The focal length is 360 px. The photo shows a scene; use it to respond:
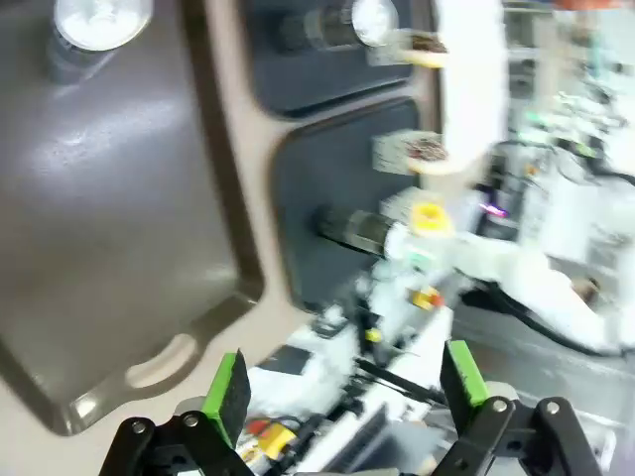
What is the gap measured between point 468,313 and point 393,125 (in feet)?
11.719

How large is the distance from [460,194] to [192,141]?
0.725 m

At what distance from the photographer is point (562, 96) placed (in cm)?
234.1

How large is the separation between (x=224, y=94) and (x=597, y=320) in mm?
1089

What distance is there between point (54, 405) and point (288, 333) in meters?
0.329

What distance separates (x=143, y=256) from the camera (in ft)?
0.993

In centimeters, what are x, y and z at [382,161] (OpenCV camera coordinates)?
(9.0, -14.8, 53.8)

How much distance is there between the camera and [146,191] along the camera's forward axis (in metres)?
0.287

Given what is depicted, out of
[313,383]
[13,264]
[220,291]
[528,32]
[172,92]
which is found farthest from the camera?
[528,32]

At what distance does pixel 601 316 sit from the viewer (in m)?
0.826

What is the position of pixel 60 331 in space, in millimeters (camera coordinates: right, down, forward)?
(-234, 66, 251)

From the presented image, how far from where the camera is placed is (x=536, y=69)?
236.5 cm

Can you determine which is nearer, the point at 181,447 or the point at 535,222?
the point at 181,447

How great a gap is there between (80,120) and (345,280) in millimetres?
442

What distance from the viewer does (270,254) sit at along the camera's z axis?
0.432 meters

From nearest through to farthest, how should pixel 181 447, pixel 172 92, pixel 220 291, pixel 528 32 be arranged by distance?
pixel 181 447, pixel 172 92, pixel 220 291, pixel 528 32

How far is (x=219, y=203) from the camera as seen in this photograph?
35.3cm

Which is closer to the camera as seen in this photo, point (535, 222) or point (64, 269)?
point (64, 269)

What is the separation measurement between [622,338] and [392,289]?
0.735m

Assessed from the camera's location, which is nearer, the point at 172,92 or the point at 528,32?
the point at 172,92

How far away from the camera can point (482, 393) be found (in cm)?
9.4

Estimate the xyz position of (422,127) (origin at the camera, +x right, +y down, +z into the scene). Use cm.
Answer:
(18.1, -24.0, 61.9)

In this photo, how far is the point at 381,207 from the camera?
1.941 ft
